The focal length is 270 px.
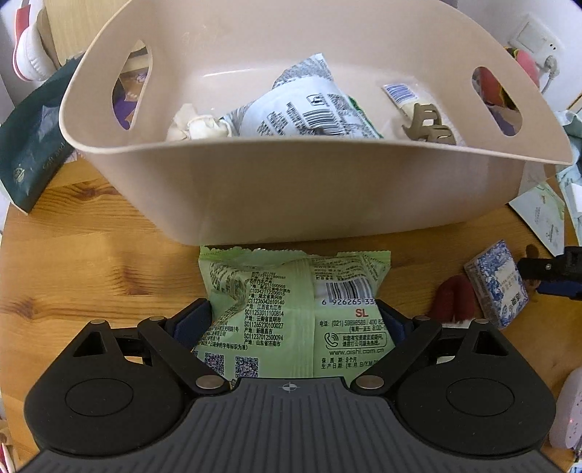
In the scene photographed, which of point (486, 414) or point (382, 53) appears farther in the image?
point (382, 53)

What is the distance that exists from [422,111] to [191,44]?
0.208 meters

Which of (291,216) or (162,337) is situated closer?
(162,337)

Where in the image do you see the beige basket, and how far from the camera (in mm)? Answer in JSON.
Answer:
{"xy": [313, 189], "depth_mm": 99}

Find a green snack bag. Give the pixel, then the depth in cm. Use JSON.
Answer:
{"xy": [291, 302], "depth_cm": 11.1}

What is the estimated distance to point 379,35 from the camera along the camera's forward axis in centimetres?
20.8

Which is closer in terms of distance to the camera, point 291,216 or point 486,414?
point 486,414

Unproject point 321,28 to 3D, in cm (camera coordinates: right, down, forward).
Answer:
(3.0, -19.8, 20.1)

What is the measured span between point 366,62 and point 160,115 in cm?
21.3

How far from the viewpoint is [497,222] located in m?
0.221

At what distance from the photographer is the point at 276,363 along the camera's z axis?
9.8cm

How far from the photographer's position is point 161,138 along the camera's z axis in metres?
0.176

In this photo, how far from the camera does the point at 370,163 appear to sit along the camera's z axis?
8.3 centimetres

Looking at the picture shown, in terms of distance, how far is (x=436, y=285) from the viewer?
0.625 ft

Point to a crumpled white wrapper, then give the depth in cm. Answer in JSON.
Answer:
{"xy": [196, 125], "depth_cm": 15.4}

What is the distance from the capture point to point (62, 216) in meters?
0.175

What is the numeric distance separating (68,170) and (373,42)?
0.324 meters

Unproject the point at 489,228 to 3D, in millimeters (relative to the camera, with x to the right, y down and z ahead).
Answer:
(197, -9, 217)

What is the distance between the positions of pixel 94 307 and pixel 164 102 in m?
0.167

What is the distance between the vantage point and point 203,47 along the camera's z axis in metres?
0.198

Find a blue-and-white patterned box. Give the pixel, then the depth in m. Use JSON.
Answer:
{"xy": [496, 283], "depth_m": 0.173}

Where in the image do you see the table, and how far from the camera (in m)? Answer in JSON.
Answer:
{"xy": [91, 273], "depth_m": 0.165}

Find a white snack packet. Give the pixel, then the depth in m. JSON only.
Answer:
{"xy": [309, 109], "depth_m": 0.137}
